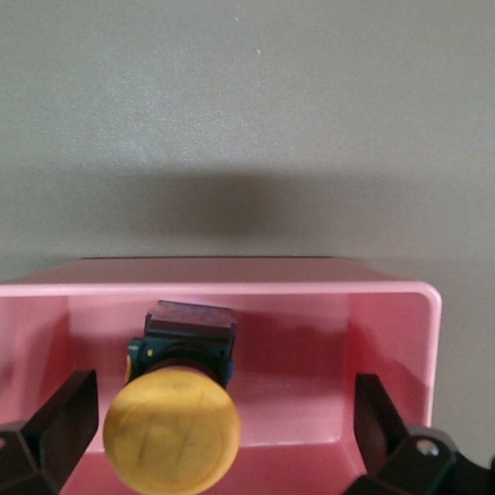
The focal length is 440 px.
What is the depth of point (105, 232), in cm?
19.5
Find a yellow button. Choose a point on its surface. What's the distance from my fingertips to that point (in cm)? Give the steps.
Where the fingertips would meet: pixel (230, 384), depth ≈ 16.4 cm
Yellow button: pixel (171, 435), depth ≈ 12.3 cm
Ahead = object depth - fingertip depth = 12.3 - 16.4 = -4.1 cm
Right of the fingertips ≈ -1.4 cm
Down from the fingertips ≈ 0.0 cm
Total distance = √(ahead² + right² + down²) = √((-4.1)² + (-1.4)² + 0.0²) = 4.3 cm
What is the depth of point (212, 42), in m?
0.189
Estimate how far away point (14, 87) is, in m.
0.184
